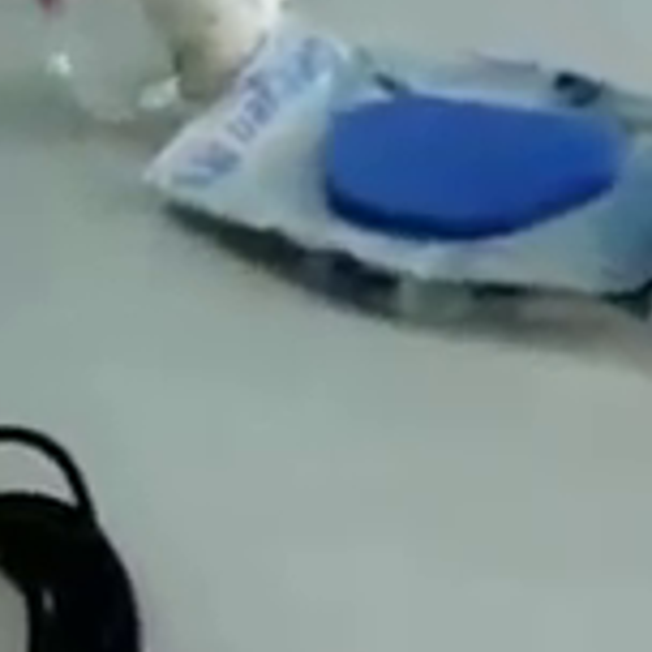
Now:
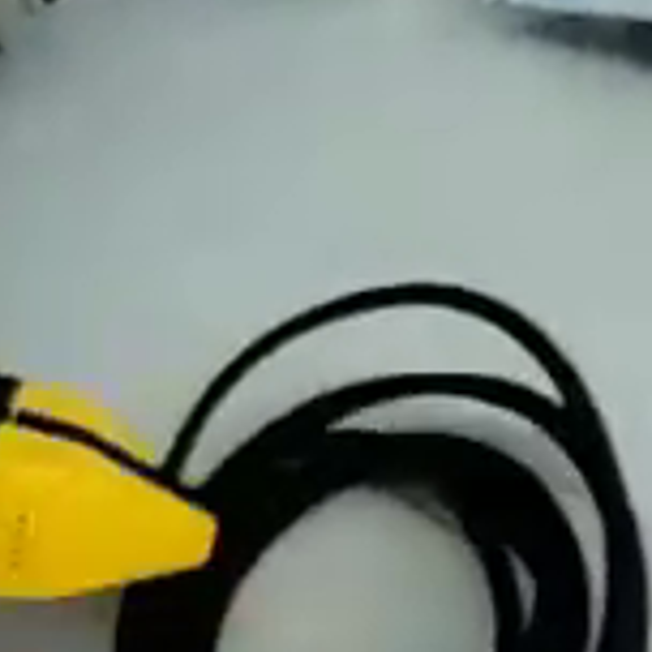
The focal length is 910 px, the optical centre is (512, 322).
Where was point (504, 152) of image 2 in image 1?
[125, 318]
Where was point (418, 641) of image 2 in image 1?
out of view
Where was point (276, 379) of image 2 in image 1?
out of view
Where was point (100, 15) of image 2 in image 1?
out of view
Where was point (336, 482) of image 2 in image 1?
out of view
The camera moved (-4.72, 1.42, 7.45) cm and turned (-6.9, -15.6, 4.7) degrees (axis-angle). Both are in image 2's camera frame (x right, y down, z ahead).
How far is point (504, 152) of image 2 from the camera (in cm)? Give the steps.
Same point in image 1: (125, 318)
Lens distortion: too large to triangulate
Depth by eye ≈ 23.3 cm
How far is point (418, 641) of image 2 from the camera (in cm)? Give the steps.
Same point in image 1: out of view, so can't triangulate
Depth by eye ≈ 15.1 cm
